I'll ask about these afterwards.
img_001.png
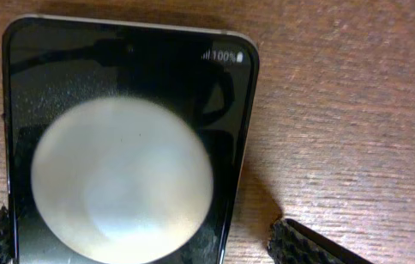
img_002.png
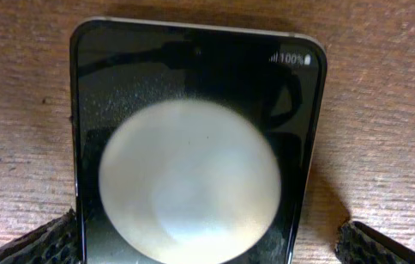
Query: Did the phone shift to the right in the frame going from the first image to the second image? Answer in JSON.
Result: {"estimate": "yes"}
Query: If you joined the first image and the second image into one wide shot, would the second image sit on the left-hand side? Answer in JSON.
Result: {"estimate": "yes"}
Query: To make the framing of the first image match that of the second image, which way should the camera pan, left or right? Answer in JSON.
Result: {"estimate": "left"}
